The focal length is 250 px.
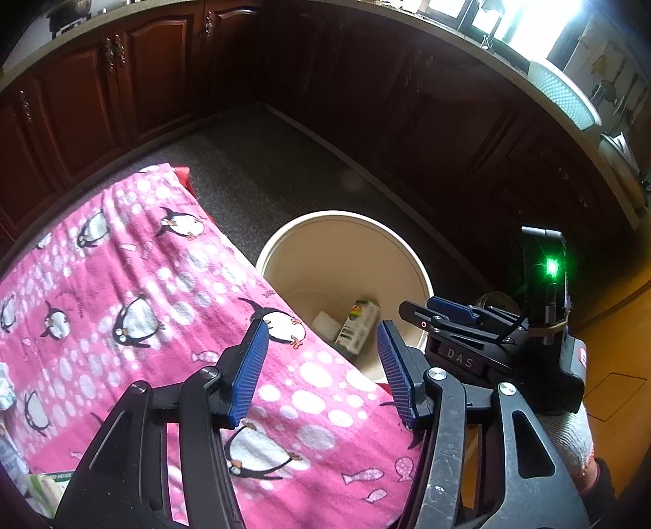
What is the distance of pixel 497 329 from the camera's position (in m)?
0.174

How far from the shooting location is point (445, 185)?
859 mm

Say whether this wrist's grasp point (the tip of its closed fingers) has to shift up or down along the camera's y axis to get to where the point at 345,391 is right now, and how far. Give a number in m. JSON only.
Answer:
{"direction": "down", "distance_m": 0.059}

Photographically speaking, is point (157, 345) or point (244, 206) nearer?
point (157, 345)

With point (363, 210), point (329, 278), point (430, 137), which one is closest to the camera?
point (329, 278)

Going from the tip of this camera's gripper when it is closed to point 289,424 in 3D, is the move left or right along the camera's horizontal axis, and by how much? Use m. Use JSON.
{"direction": "left", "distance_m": 0.023}

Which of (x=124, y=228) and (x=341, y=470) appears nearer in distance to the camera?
(x=341, y=470)

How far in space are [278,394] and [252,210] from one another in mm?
858

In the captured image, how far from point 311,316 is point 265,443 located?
1.229ft

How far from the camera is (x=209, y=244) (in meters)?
0.226

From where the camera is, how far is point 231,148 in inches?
42.44

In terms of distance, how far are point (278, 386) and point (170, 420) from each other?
0.117 meters

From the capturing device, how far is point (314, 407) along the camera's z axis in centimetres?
15.9

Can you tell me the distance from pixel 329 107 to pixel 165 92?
786 millimetres

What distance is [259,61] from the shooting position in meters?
0.983

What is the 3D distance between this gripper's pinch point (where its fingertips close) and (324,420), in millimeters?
76

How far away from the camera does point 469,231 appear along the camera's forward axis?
2.927 feet

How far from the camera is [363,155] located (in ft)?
3.488

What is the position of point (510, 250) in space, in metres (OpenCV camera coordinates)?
(0.742, -0.064, 0.788)

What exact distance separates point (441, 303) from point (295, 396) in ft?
0.562

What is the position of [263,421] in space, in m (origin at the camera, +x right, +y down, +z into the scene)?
(-0.043, 0.112, 0.153)

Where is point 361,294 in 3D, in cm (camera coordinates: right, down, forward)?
(8.3, 5.8, 52.9)

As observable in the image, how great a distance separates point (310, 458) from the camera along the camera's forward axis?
0.444ft

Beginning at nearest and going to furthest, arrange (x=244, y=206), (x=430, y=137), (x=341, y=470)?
1. (x=341, y=470)
2. (x=430, y=137)
3. (x=244, y=206)

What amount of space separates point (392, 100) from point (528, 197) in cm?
61.9

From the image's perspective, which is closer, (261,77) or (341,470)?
(341,470)

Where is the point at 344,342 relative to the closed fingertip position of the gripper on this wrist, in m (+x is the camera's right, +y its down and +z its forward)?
(0.044, 0.117, 0.355)
